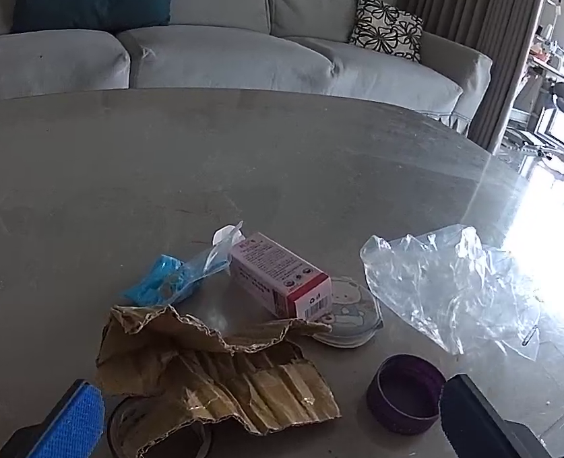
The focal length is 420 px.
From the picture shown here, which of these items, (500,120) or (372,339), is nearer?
(372,339)

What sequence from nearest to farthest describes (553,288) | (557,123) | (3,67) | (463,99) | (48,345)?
(48,345)
(553,288)
(3,67)
(463,99)
(557,123)

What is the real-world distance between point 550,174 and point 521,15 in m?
1.263

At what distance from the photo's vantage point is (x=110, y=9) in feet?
4.351

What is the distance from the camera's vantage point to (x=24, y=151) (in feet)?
1.283

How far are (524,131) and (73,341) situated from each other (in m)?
3.774

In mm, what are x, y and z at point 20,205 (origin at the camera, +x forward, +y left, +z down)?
(307, 225, -25)

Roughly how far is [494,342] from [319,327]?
0.524ft

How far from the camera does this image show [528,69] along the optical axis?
9.386ft

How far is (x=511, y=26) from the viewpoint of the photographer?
1.758 m

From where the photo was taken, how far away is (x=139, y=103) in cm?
56.4

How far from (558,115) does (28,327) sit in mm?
4207

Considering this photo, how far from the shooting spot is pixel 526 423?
0.700 ft

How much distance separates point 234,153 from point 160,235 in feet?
0.593

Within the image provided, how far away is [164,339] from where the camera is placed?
190 millimetres

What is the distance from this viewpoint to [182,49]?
1202 mm

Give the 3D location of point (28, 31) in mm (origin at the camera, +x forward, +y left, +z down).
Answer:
(1224, 942, -776)

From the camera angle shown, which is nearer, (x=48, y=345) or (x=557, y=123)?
(x=48, y=345)

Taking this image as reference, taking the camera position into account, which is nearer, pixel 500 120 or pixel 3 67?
pixel 3 67

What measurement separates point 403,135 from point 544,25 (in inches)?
142.74

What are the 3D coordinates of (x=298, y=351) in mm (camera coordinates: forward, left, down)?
(225, -9, 69)

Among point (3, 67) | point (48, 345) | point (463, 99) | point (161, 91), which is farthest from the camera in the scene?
point (463, 99)

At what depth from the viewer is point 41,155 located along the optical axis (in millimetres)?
387
